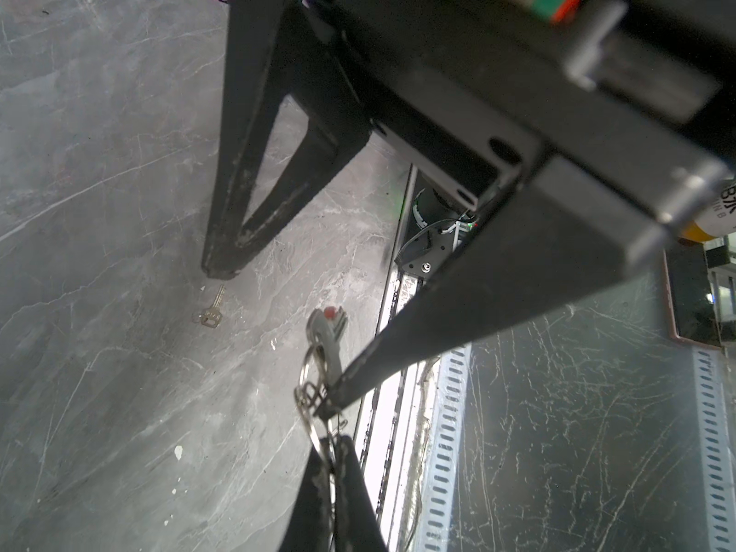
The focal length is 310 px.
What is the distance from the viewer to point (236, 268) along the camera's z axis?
112 millimetres

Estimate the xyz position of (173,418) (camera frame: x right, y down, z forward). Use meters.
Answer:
(-0.222, 0.152, 0.327)

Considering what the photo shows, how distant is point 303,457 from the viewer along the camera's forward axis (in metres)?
0.349

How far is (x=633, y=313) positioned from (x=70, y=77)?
891mm

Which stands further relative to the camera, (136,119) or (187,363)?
(136,119)

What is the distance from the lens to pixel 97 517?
28.7 cm

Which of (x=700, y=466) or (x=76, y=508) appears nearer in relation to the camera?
(x=76, y=508)

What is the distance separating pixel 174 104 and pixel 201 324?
0.314m

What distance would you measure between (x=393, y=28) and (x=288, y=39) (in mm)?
28

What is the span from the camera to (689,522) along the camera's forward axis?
1.425 feet

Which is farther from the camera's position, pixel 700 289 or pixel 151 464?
pixel 700 289

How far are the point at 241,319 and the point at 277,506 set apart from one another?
7.94 inches

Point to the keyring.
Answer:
(322, 329)

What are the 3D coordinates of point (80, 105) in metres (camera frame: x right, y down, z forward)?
(-0.410, -0.228, 0.399)

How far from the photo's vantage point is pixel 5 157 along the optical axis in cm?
35.6

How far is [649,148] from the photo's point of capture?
0.047m

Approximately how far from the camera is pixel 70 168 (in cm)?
37.2

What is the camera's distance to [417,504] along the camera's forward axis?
362 mm
